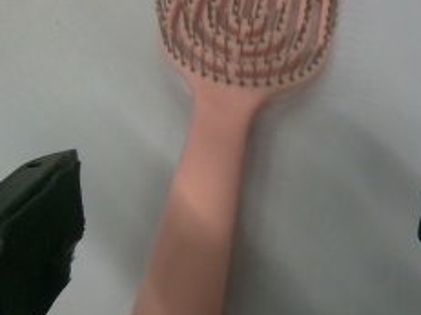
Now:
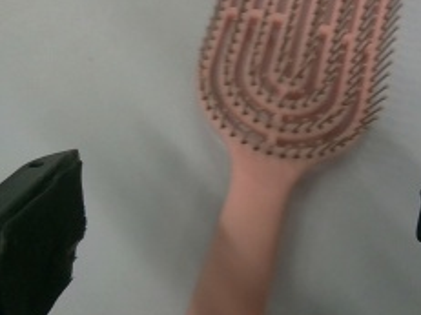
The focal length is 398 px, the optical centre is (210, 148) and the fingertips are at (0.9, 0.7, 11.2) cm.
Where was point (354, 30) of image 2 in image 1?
out of view
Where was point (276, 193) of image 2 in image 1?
[238, 120]
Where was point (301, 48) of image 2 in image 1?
out of view
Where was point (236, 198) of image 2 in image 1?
[198, 127]
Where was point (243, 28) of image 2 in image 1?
out of view
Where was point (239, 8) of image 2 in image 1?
out of view
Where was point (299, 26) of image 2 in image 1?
out of view
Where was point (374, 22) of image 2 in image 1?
out of view
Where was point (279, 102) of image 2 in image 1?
[237, 40]
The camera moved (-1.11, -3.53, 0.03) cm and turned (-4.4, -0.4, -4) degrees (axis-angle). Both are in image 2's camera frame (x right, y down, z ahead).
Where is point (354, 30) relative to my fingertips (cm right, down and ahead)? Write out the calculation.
In image 1: out of view, so can't triangulate
Depth by eye ≈ 16.0 cm
Right of the camera = (x - centre x) · depth / focal length = (354 - 210) · 16.0 / 398 = 5.8 cm
Down from the camera = (y - centre y) · depth / focal length = (30 - 148) · 16.0 / 398 = -4.7 cm
Offset = (right, down, depth) - fingertips = (5.8, -4.7, 16.0) - (0.9, 0.7, 11.2) = (4.9, -5.4, 4.8) cm
Between the fingers? no
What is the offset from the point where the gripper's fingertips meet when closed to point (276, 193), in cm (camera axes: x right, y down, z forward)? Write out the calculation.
In image 1: (238, 120)
Lens distortion: small
Corrected for the turn = (238, 120) rotated by (4.4, 0.4, 4) degrees = (244, 91)
Parallax in y = 91 - 193 = -102 px
Pixels from centre = 91 - 148 = -57 px
Depth = (focal length · move down - pixels from centre · move ahead) / parallax = (398 · (-3.53) - (-57) · 0.03) / (-102) = (-1404.94 - (-1.71)) / (-102) = -1403.23 / (-102) = 13.8 cm
Right of the camera = (x - centre x) · depth / focal length = (276 - 210) · 13.8 / 398 = 2.3 cm
Down from the camera = (y - centre y) · depth / focal length = (193 - 148) · 13.8 / 398 = 1.6 cm
Offset = (right, down, depth) - fingertips = (2.3, 1.6, 13.8) - (0.9, 0.7, 11.2) = (1.4, 0.9, 2.6) cm
Between the fingers? no
